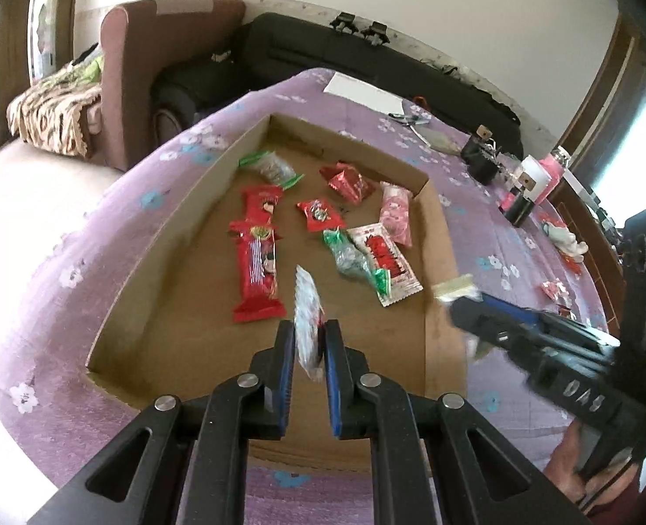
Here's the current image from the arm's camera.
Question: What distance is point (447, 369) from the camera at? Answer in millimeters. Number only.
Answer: 164

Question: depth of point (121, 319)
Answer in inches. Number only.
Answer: 4.3

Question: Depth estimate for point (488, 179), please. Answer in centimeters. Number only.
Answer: 45.5

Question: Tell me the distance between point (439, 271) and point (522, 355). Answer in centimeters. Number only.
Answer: 13.1

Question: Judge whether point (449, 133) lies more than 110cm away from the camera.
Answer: No

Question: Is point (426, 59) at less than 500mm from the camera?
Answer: No

